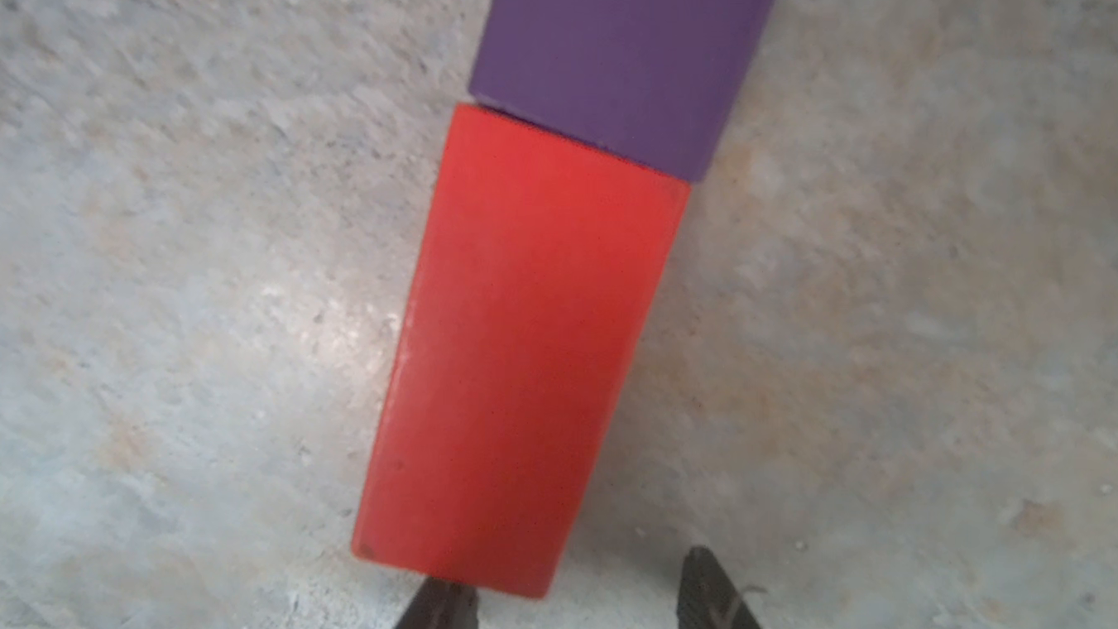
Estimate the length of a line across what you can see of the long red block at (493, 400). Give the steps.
Physical size ≈ 5.9 cm
Edges: (438, 576), (575, 142)
Size in the image = √((575 - 438)² + (576 - 142)²) = 455 px
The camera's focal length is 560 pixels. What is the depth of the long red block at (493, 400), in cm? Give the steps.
Distance = focal length · physical size / size in the image = 560 · 5.9 / 455 = 7.3 cm
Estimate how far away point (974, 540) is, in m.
0.099
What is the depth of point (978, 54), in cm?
8.0
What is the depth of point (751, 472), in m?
0.095
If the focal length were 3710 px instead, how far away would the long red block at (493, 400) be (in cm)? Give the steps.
Distance = focal length · physical size / size in the image = 3710 · 5.9 / 455 = 48.1 cm
